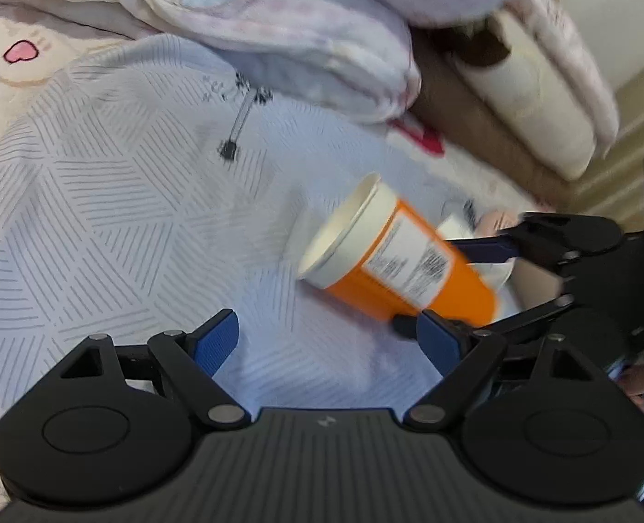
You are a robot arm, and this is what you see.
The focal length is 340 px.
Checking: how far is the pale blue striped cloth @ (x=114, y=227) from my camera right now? 17.5 cm
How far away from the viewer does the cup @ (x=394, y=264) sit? 15.3 cm
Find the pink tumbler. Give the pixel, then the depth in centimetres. There isn't a pink tumbler in this view.
